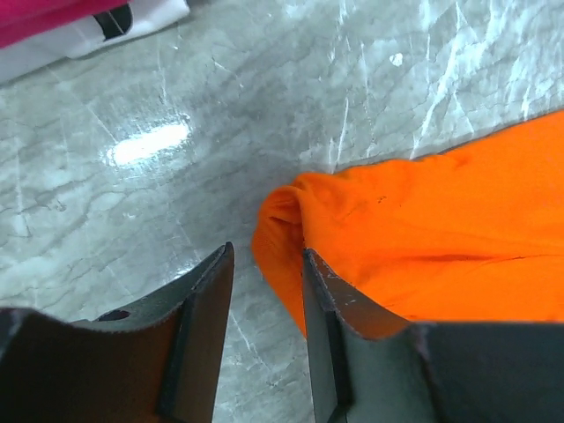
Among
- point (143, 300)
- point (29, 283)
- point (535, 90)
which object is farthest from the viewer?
point (535, 90)

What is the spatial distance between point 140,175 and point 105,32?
6.4 cm

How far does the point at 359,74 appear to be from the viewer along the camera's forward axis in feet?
0.589

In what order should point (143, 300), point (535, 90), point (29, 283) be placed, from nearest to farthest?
1. point (143, 300)
2. point (29, 283)
3. point (535, 90)

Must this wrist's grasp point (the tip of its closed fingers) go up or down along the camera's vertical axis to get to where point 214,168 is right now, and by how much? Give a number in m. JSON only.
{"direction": "up", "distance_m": 0.041}

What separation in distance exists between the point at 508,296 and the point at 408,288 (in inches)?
2.97

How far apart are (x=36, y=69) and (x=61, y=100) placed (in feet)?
0.048

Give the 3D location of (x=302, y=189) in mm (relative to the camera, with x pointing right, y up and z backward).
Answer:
(12, 13, -181)

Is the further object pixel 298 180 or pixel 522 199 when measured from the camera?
pixel 522 199

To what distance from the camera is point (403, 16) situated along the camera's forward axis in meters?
0.177

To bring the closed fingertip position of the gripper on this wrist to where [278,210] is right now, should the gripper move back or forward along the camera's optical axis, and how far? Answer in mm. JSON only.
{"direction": "forward", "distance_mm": 33}

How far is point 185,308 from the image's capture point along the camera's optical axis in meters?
0.082

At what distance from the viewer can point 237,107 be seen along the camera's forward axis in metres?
0.172

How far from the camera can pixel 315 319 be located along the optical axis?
0.301 feet

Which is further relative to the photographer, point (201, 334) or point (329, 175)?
point (329, 175)

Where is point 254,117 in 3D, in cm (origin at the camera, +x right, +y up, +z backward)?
(-1.3, 4.9, -17.5)

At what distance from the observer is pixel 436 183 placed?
0.191 metres

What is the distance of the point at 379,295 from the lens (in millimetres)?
196

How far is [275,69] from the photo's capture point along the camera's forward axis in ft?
0.563

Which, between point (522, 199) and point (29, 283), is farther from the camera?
point (522, 199)

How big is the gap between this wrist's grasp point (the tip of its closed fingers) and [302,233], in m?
0.040

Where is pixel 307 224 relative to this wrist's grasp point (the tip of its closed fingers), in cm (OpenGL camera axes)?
(2.0, 1.2, -2.7)

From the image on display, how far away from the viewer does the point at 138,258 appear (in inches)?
7.11

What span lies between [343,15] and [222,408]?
233mm

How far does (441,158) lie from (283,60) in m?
0.102

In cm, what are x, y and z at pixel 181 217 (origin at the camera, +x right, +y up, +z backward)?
(-5.1, -0.2, -18.0)

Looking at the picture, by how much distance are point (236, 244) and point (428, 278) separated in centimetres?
11.3
